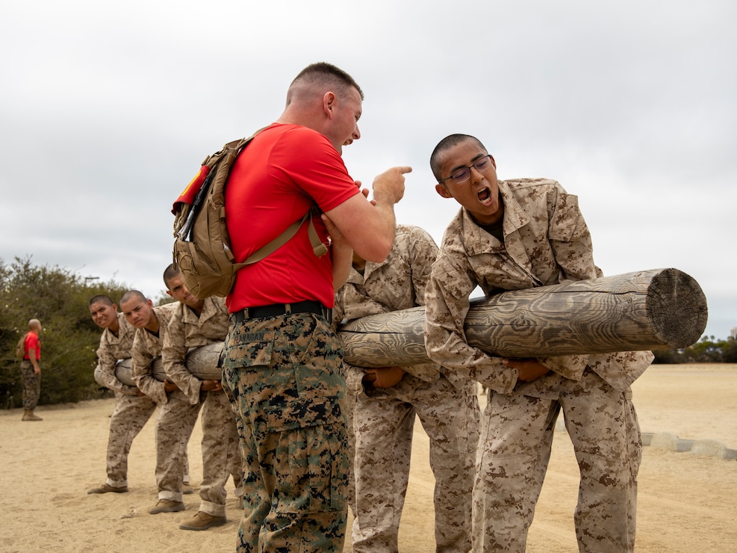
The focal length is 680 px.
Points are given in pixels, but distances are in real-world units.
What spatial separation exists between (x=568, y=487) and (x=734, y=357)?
45311 millimetres

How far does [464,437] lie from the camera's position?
4.61 metres

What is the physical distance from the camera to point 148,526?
634 cm

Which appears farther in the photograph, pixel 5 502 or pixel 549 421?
pixel 5 502

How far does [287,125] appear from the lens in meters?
2.67

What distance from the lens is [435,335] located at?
3520 mm

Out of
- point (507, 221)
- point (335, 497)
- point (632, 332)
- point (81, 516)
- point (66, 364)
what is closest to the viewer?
point (335, 497)

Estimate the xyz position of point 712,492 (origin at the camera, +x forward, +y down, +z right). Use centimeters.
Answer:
(698, 218, 347)

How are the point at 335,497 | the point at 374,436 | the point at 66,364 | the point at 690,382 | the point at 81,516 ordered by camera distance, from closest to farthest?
1. the point at 335,497
2. the point at 374,436
3. the point at 81,516
4. the point at 66,364
5. the point at 690,382

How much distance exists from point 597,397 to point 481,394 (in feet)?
63.0

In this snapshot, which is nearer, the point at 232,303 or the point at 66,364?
the point at 232,303

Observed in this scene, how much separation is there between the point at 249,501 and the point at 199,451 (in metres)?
9.29

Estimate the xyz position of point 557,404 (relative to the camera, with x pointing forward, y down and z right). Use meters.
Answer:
(3.58, 0.67, 0.98)

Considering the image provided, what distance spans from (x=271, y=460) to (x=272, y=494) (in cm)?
15

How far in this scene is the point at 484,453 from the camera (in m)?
3.49

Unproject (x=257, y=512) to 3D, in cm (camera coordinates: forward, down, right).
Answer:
(249, 86, -41)

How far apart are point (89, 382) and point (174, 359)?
676 inches

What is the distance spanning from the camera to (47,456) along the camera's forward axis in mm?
11102

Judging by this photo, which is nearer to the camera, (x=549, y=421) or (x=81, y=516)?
(x=549, y=421)

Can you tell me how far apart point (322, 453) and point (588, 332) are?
1324 mm

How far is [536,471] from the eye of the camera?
3486 millimetres

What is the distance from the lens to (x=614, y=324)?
290 centimetres

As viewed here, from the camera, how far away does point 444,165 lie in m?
3.52
